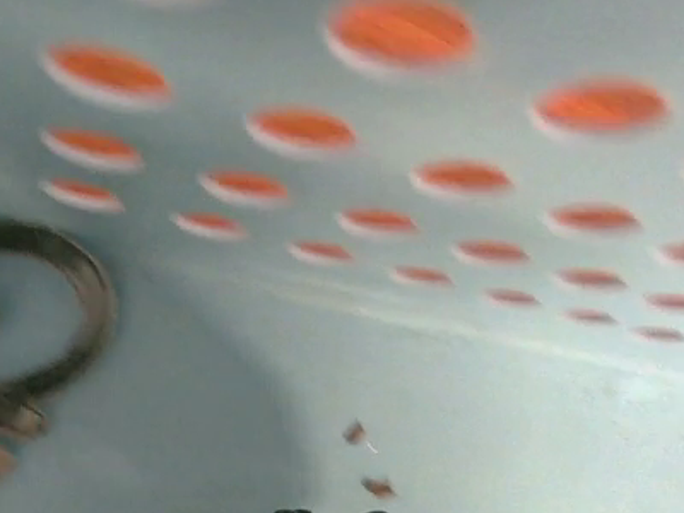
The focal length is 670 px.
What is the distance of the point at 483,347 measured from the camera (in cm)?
12.0

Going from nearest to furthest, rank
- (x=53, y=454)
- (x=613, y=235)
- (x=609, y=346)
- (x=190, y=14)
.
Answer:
(x=190, y=14)
(x=613, y=235)
(x=53, y=454)
(x=609, y=346)

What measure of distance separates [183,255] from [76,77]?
4.7 cm

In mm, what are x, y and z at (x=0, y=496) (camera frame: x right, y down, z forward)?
(-46, 33, 87)

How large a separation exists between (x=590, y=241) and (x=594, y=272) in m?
0.011

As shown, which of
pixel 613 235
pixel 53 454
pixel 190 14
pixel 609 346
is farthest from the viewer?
pixel 609 346

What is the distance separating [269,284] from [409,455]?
3.8 cm

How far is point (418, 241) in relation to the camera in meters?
0.077

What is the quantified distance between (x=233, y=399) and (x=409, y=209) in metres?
0.049

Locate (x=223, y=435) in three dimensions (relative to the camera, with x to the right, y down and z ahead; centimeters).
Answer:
(-1.8, 2.7, 10.0)

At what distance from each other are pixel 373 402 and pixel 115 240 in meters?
0.049

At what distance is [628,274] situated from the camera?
0.079 m

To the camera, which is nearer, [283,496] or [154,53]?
[154,53]

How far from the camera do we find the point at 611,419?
130 mm

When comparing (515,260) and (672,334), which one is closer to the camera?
(515,260)

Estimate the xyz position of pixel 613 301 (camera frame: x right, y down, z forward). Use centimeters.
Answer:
(3.6, 0.6, 9.0)

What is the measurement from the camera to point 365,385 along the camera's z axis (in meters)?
0.110

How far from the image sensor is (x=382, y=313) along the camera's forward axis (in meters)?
0.112

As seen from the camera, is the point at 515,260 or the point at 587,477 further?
the point at 587,477

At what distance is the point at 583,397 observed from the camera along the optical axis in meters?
0.128

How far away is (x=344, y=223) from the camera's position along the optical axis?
74 millimetres

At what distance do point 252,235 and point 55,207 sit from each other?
0.024 m

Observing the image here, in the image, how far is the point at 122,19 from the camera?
0.043 metres
